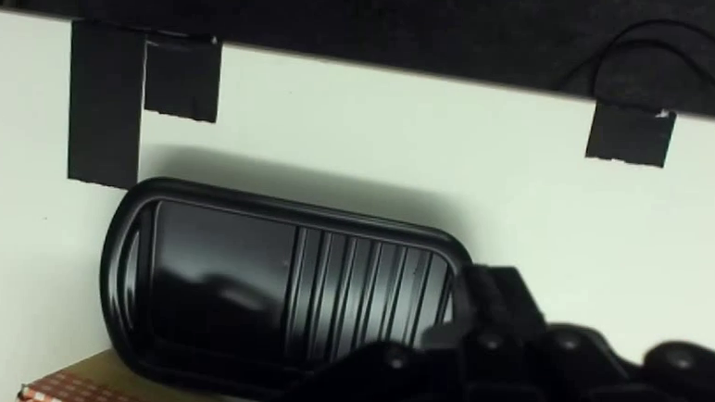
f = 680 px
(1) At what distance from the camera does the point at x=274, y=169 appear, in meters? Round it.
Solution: about 0.46 meters
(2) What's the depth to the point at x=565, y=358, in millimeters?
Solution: about 121 millimeters
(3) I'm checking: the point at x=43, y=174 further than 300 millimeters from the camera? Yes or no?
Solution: yes
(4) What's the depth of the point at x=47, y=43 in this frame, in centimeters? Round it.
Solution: about 45 centimeters
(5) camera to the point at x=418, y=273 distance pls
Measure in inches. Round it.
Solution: about 18 inches
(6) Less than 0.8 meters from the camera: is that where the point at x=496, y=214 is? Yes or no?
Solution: yes
